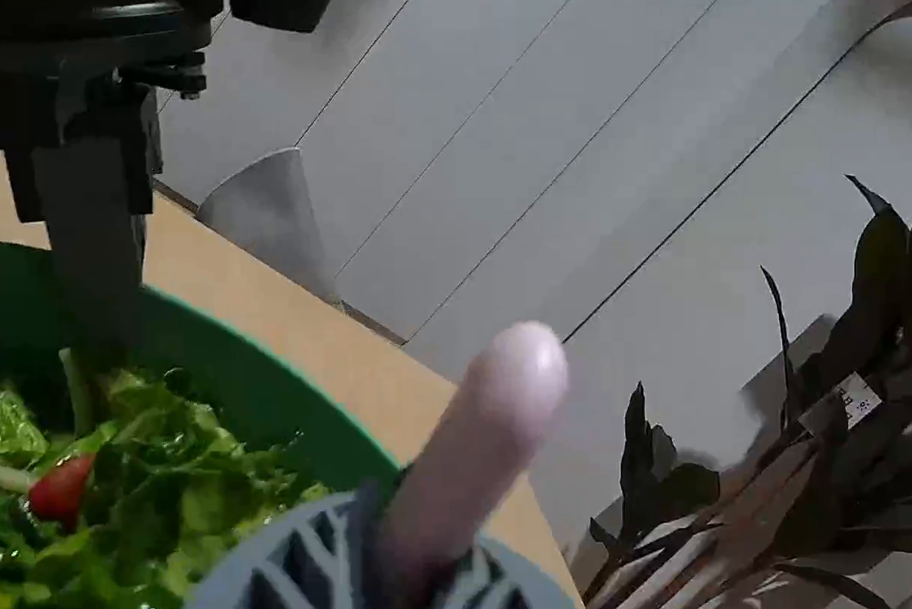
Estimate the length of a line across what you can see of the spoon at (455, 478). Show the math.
True size ~ 1.3 cm
Endpoints: (419, 451), (495, 509)
Apparent size = sqrt((495 - 419)**2 + (509 - 451)**2) = 96 px
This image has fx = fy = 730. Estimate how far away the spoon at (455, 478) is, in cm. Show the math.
Distance = focal length * true size / apparent size = 730 * 1.3 / 96 = 9.9 cm
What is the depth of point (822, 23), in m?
1.978
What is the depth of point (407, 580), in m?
0.100
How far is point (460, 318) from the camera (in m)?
2.598
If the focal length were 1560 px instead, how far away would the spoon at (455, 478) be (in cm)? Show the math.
Distance = focal length * true size / apparent size = 1560 * 1.3 / 96 = 21.1 cm
